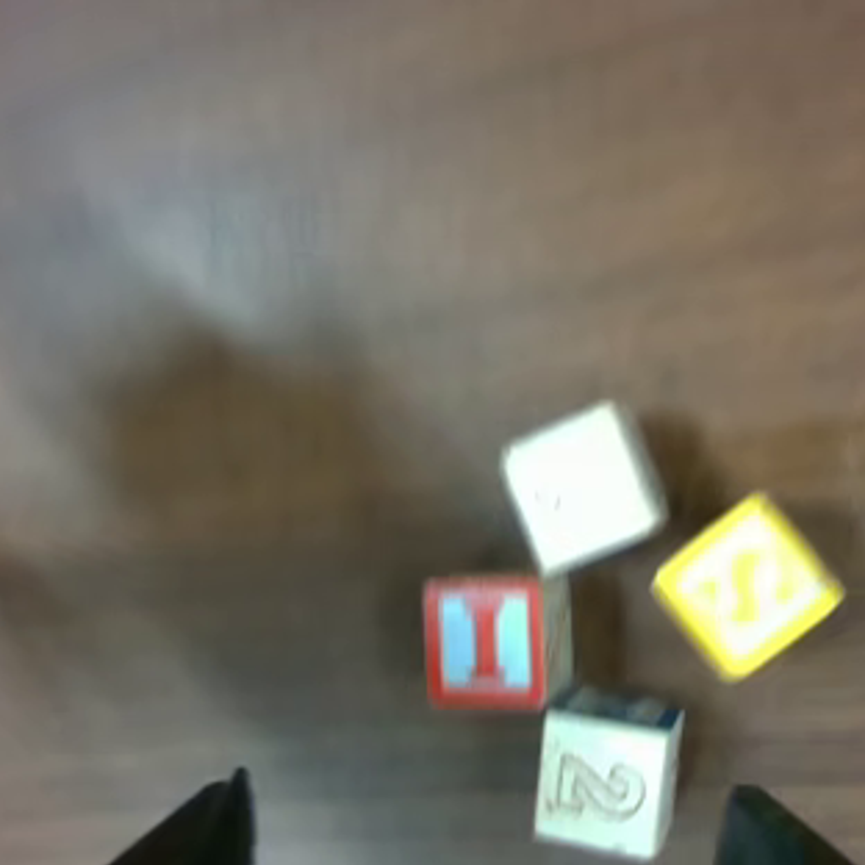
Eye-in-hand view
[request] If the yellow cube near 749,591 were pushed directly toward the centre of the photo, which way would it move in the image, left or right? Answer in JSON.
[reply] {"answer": "left"}
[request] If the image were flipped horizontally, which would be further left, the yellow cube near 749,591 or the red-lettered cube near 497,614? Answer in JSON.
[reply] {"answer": "the yellow cube"}
